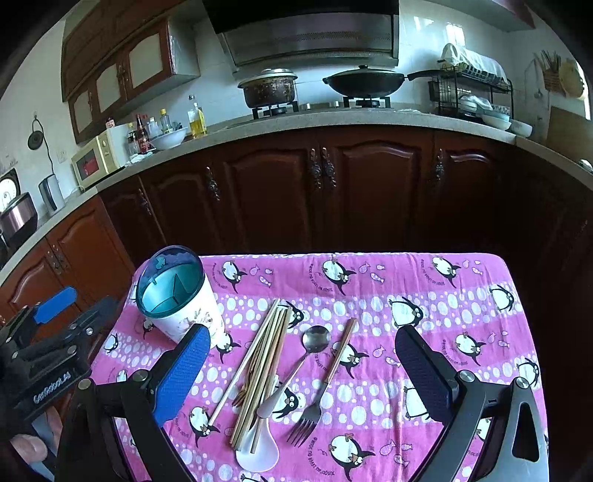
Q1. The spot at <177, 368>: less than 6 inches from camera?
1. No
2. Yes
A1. 2. Yes

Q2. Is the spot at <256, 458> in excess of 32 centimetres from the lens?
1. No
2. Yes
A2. 1. No

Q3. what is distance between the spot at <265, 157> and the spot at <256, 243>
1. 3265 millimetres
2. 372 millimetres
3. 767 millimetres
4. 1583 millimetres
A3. 2. 372 millimetres

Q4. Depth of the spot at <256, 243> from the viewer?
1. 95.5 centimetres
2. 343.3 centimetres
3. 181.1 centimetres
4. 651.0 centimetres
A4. 1. 95.5 centimetres

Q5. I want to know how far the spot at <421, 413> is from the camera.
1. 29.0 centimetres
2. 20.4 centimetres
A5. 2. 20.4 centimetres

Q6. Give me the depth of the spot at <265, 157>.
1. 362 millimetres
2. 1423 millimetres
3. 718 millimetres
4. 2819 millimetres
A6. 3. 718 millimetres

